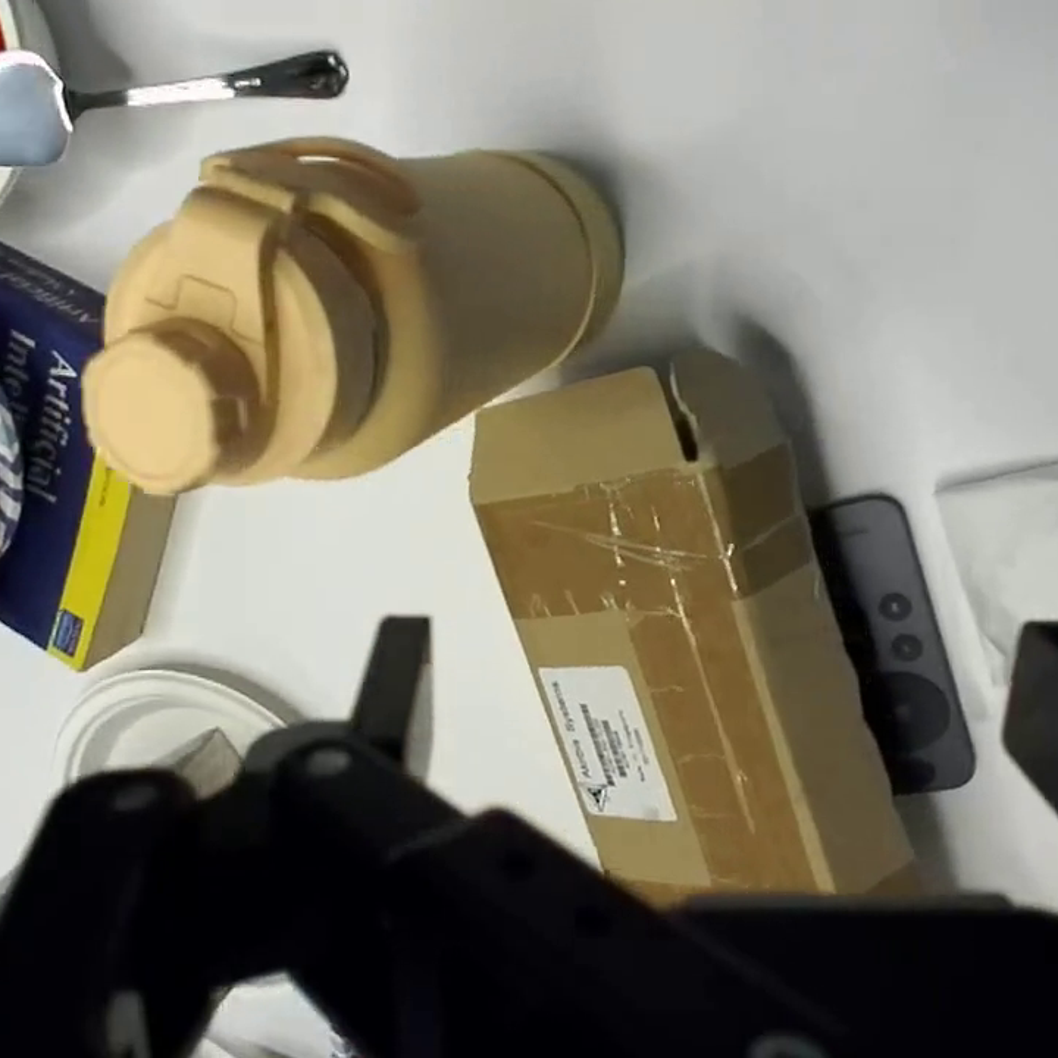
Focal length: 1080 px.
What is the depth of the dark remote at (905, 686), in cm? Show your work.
Physical size ~ 14.0 cm
Opposite edges: (850, 500), (936, 790)
Apparent size = sqrt((936 - 850)**2 + (790 - 500)**2) = 302 px
Depth = focal length * physical size / apparent size = 1080 * 14.0 / 302 = 50.1 cm
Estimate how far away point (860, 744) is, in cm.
42.9
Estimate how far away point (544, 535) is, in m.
0.452
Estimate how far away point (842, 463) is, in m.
0.458
